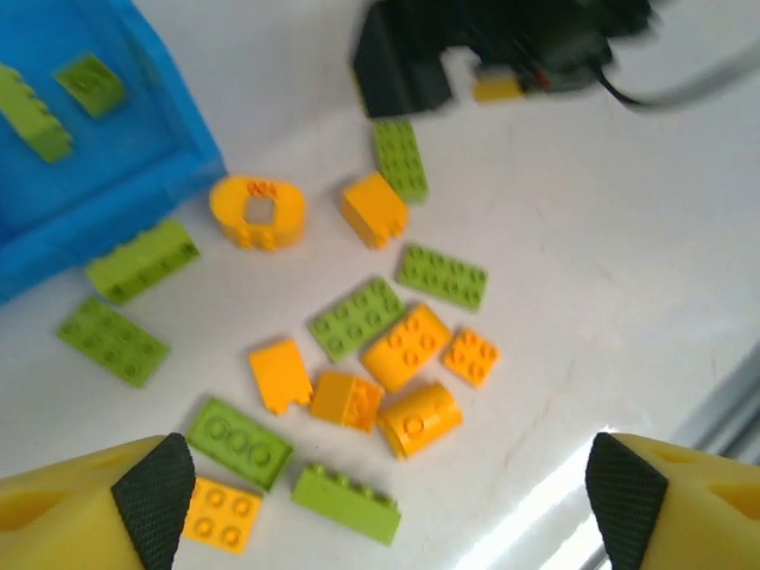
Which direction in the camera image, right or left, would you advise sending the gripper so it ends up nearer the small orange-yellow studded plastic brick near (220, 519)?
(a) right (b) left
b
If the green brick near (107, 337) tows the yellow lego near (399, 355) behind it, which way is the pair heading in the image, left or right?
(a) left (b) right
a
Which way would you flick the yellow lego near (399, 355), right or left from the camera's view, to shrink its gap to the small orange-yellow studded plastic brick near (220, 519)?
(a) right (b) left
b
